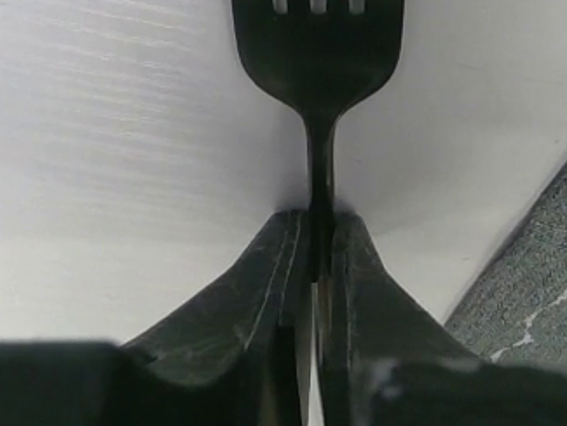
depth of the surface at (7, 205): 15.2 cm
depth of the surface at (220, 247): 15.8 cm
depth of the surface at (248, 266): 10.9 cm
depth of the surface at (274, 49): 10.5 cm
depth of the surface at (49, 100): 12.6 cm
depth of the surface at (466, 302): 16.6 cm
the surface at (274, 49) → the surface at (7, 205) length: 7.8 cm
